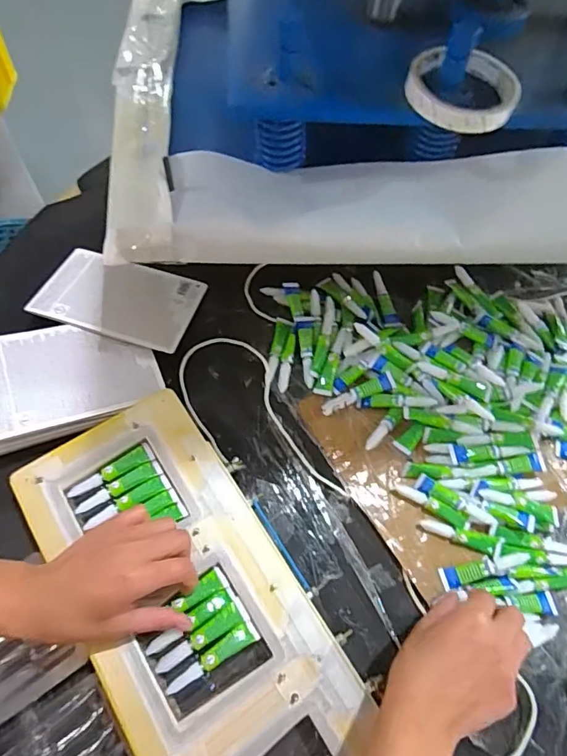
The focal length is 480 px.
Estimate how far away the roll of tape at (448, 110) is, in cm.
40.4
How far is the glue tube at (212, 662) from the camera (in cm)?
39.6
